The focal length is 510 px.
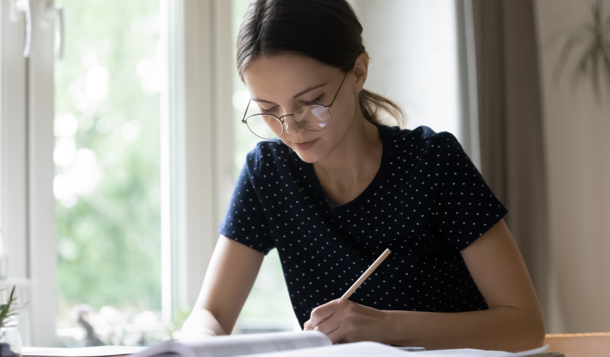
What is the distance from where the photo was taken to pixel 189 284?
2.09m

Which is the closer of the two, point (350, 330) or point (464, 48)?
point (350, 330)

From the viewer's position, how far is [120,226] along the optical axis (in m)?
2.03

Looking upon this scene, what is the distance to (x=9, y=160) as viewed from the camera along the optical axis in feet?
5.51

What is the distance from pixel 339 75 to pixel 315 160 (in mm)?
179

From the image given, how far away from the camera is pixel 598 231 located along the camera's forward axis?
6.96 feet

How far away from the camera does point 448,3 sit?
2.18 m

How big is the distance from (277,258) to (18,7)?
1.38 m

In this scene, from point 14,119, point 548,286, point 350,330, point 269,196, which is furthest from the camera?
point 548,286

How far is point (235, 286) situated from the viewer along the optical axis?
3.66ft

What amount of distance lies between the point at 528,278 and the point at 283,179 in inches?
22.2

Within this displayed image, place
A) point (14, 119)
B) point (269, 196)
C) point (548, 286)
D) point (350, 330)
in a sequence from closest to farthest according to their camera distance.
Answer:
point (350, 330) < point (269, 196) < point (14, 119) < point (548, 286)

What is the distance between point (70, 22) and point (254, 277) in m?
1.32

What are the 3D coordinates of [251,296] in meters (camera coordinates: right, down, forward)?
(-0.24, 0.53, 2.27)

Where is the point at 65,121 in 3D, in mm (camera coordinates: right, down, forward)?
(-872, -208, 1847)

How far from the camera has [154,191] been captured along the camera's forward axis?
2135 mm

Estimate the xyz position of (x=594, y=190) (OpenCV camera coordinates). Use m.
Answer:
(1.22, 0.05, 2.14)

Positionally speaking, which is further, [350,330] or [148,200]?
[148,200]

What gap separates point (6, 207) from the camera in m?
1.66

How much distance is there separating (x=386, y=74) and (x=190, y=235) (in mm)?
1112

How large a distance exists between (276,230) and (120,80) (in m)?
1.20

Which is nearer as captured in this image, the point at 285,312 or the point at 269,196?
the point at 269,196

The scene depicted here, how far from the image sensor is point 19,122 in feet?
5.59
